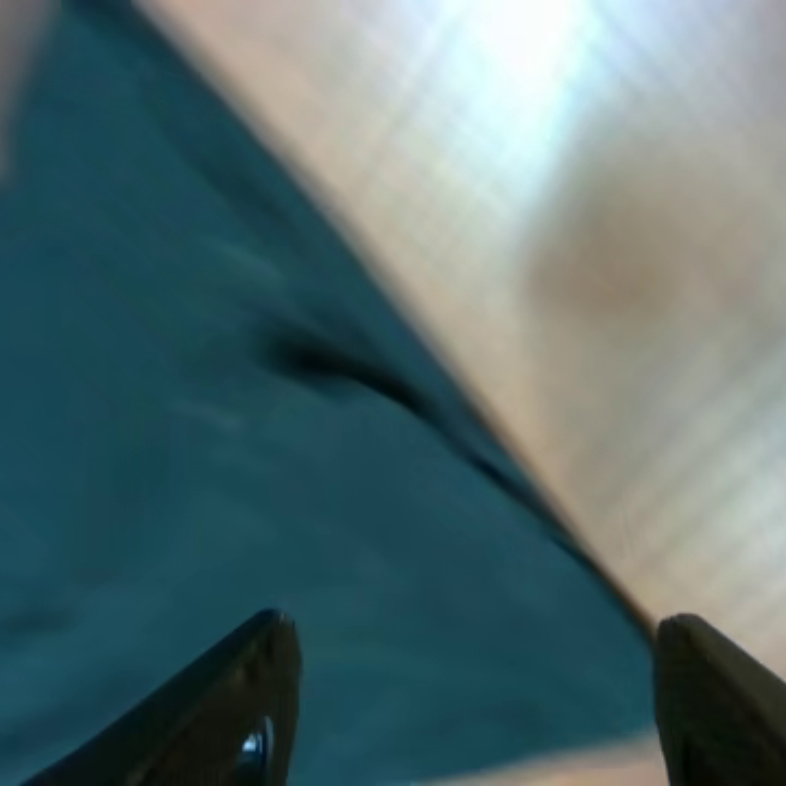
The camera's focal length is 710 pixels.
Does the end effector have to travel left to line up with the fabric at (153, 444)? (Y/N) Y.
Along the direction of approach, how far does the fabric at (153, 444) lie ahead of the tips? The axial distance from the jaws to the fabric at (153, 444) is 0.116 m.
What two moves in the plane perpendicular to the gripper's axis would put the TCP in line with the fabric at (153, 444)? To center the fabric at (153, 444) on the tool axis, the gripper moves 0.098 m left and 0.033 m down.
